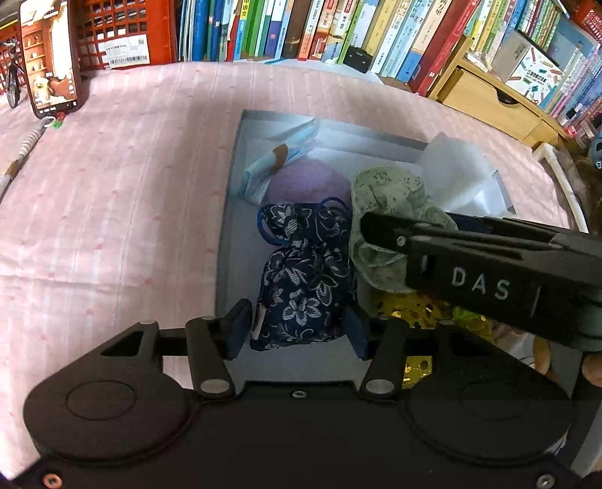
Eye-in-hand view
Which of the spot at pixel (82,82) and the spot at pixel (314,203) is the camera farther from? the spot at pixel (82,82)
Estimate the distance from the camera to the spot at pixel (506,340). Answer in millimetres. 169 mm
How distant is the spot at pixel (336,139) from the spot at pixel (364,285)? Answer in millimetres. 136 mm
